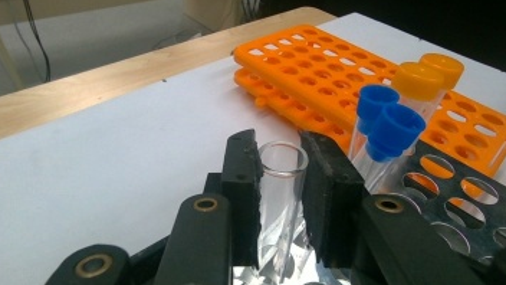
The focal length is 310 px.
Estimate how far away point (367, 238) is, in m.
0.070
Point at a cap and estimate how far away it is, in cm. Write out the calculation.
Pixel: (417, 81)
Edge pixels: (396, 74), (440, 89)
Apparent span = √((440 - 396)² + (89 - 74)²) = 46 px
Real span ≈ 2.0 cm
Distance = focal length × real span / apparent span = 310 × 2.0 / 46 = 13.5 cm
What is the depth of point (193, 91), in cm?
34.2
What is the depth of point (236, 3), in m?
1.713
